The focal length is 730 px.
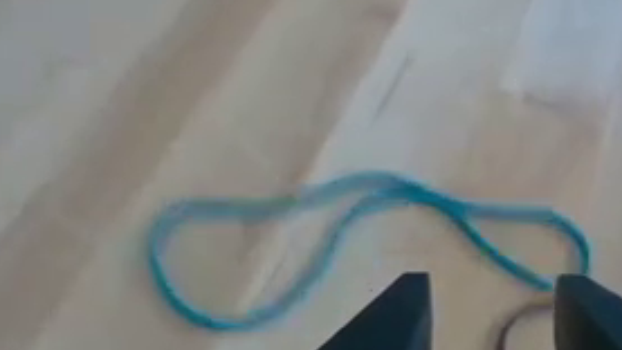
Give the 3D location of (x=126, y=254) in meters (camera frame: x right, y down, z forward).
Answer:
(-0.051, 0.023, 0.222)

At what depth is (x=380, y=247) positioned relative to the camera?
0.226 meters

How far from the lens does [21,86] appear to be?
25.8 cm

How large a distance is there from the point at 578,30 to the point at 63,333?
0.720 ft

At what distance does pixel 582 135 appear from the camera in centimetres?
25.6

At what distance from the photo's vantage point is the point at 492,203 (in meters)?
0.238

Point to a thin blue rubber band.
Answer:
(331, 245)

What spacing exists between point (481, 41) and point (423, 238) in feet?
0.318

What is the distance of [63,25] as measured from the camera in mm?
275

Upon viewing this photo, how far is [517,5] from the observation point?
0.297m

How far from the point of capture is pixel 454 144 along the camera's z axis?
252mm

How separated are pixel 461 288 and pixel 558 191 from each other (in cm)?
5.4

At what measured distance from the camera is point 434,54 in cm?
27.7

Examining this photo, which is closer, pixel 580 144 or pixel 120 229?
pixel 120 229

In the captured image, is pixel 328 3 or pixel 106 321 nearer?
pixel 106 321

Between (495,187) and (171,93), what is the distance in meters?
0.114

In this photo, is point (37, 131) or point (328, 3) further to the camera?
point (328, 3)

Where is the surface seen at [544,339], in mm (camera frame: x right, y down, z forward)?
(70, 49, 209)
